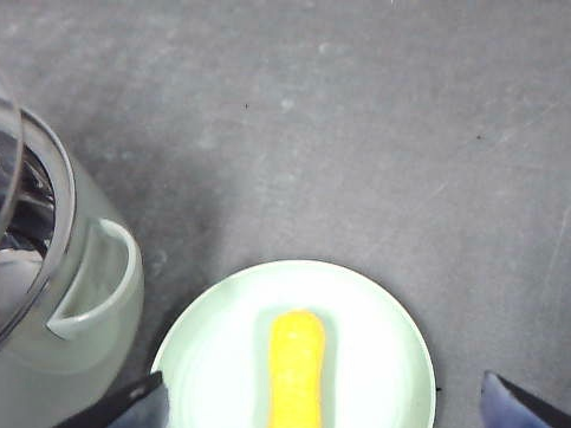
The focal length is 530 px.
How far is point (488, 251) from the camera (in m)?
0.44
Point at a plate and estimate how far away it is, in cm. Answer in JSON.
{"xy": [387, 391], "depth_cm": 38.5}
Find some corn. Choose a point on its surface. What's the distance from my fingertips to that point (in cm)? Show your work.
Where the fingertips would meet: at (324, 385), depth ~ 13.4 cm
Corn: at (294, 403), depth ~ 35.0 cm
Forward = object depth - fingertip depth = 35.0 - 13.4 = 21.6 cm
Right of the fingertips ~ -2.0 cm
Down from the fingertips ~ 5.4 cm
Distance = sqrt(forward**2 + right**2 + down**2) = sqrt(21.6**2 + (-2.0)**2 + 5.4**2) = 22.4 cm
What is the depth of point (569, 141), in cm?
48.4
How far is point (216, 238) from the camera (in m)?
0.46
